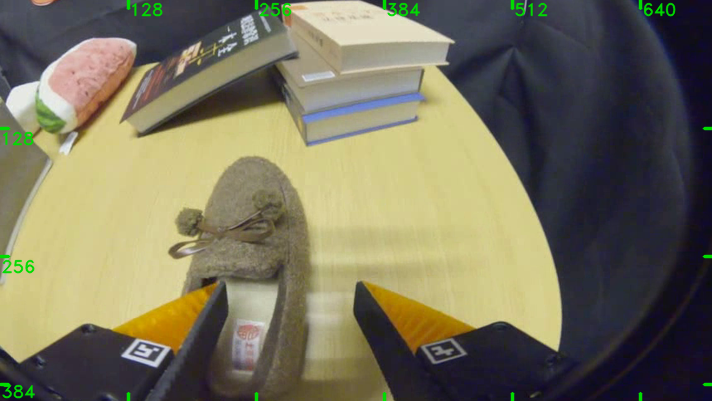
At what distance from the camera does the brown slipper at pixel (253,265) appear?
~0.152 meters
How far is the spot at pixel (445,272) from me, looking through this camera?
~0.217 meters
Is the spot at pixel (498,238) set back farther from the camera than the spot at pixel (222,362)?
Yep
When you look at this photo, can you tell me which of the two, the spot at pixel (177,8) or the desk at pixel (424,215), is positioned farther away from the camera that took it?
The spot at pixel (177,8)
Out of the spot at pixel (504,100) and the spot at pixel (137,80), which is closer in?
The spot at pixel (137,80)
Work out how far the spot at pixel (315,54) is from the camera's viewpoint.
~0.276 meters
